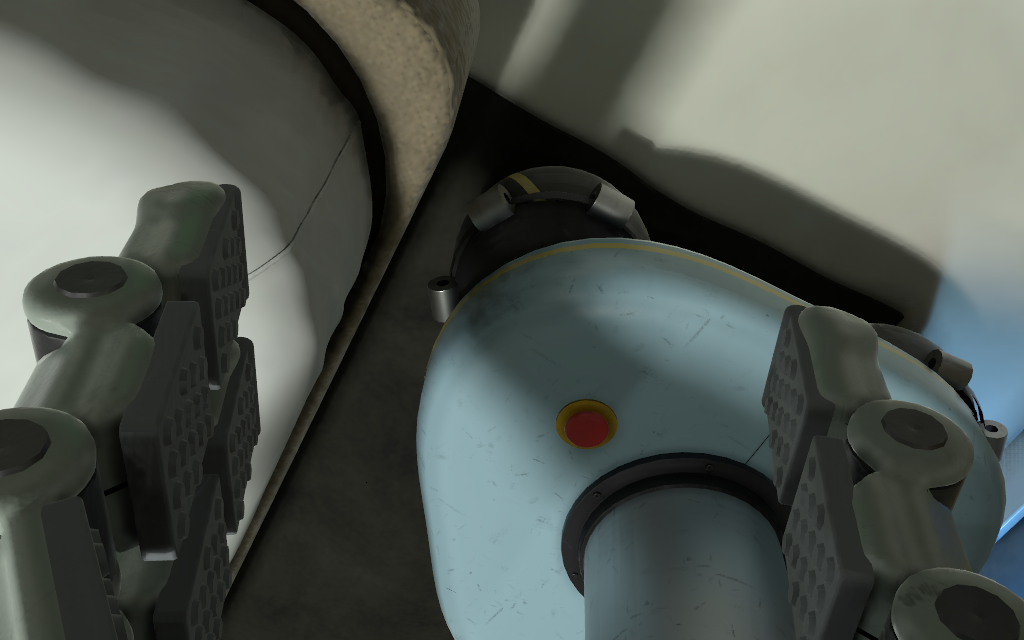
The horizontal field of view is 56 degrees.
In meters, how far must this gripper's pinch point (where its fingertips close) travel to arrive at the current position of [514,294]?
0.570

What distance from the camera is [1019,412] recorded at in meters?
1.041

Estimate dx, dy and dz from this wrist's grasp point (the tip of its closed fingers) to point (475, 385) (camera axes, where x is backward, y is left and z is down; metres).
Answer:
(-0.594, 0.028, 0.044)

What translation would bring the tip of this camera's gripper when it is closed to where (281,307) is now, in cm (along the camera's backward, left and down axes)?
(-31.5, 10.9, -1.1)

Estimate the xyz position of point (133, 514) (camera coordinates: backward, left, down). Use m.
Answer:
(-0.100, 0.039, 0.020)

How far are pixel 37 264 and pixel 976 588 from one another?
428 mm

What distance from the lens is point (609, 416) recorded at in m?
0.745

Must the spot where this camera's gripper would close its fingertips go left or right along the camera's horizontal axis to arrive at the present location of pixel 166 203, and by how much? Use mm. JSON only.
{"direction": "left", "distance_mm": 46}

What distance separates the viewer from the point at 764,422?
2.438 feet

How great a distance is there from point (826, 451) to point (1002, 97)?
87.3cm

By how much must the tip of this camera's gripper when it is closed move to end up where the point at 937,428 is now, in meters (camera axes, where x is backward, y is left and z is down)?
(0.026, -0.052, 0.008)

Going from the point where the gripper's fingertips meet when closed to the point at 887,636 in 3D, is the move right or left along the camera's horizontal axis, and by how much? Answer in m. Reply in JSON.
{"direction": "right", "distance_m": 0.038}

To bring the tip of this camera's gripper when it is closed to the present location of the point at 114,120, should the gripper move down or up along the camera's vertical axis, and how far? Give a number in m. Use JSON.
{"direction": "up", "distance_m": 0.091}

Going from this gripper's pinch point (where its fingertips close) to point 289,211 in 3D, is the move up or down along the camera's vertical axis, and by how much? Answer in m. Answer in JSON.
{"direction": "up", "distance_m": 0.058}

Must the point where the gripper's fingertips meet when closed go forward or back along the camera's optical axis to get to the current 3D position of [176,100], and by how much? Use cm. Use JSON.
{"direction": "forward", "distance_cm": 29.4}

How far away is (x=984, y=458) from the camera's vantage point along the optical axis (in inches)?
29.96

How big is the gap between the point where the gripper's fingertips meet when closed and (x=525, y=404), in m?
0.603

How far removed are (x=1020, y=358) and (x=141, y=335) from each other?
1065 mm

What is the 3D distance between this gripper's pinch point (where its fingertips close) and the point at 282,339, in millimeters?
340

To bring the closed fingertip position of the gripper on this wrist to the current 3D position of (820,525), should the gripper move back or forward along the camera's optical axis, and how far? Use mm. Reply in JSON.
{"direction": "back", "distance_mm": 36}
